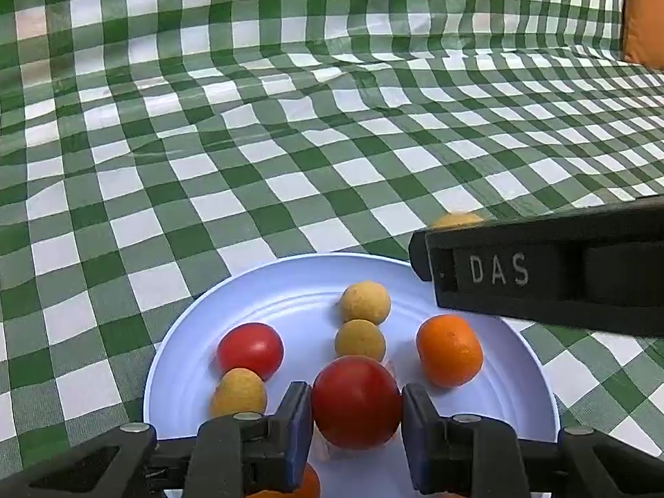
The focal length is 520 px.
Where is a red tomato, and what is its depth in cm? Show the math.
Pixel: (357, 399)
Opposite edges: (356, 356), (356, 449)
Apparent size = 449 − 356 = 93 px
True size ≈ 2.8 cm
Distance = focal length × true size ÷ apparent size = 520 × 2.8 ÷ 93 = 15.7 cm
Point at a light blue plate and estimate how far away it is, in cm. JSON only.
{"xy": [368, 496], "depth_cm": 21.7}
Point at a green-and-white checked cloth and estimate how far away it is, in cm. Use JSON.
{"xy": [129, 58], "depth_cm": 49.1}
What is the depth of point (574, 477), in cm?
8.1
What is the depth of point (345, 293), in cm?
29.1
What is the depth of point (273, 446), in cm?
10.3
